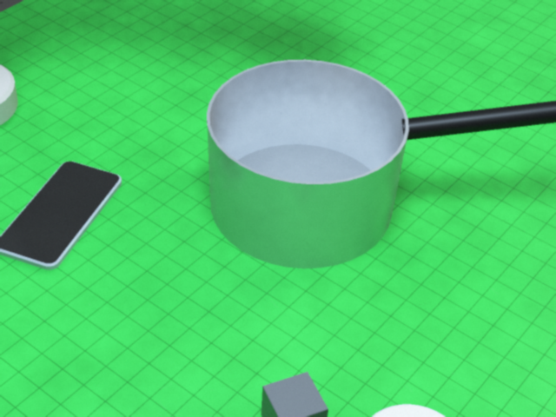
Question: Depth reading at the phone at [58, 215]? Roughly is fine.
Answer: 101 centimetres.

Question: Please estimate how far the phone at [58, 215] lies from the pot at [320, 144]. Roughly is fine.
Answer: 30 centimetres.

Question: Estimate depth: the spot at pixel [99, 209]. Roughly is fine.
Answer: 102 centimetres.

